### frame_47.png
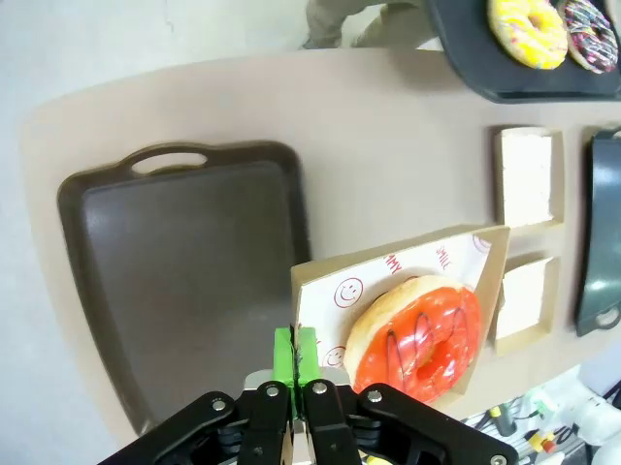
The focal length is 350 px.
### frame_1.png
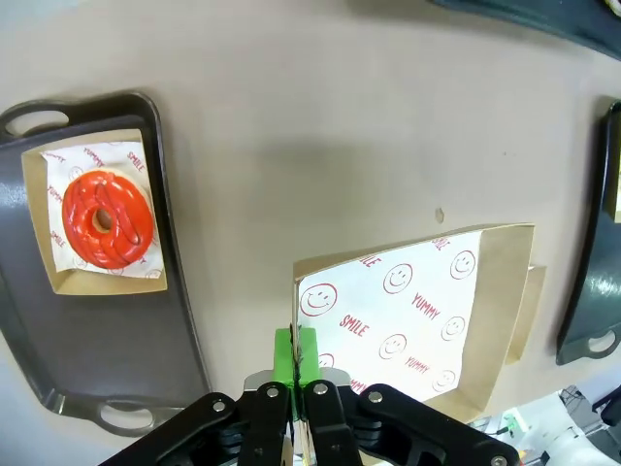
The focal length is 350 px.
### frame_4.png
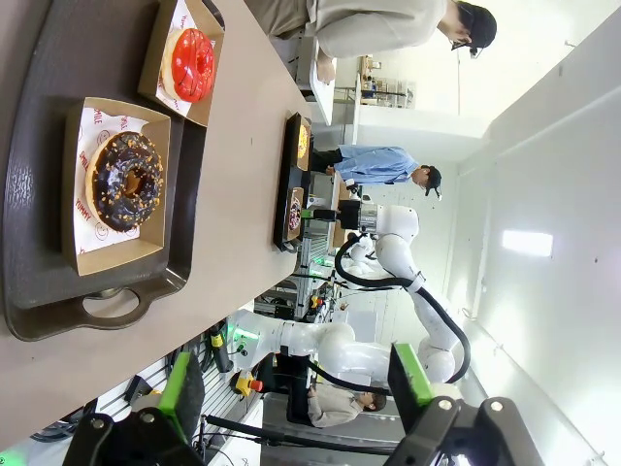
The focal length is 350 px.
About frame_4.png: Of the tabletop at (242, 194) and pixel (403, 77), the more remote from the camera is pixel (403, 77).
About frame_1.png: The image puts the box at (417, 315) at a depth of 6.9 inches.
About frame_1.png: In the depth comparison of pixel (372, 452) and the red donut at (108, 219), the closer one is pixel (372, 452).
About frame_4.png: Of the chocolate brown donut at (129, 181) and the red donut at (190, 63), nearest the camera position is the chocolate brown donut.
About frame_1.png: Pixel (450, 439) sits 2.8 inches from the camera.
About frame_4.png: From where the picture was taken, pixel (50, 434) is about 12.8 inches away.
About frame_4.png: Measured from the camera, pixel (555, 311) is 87.6 inches away.
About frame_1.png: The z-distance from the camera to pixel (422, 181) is 13.0 inches.
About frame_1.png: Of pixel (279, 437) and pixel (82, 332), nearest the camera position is pixel (279, 437).
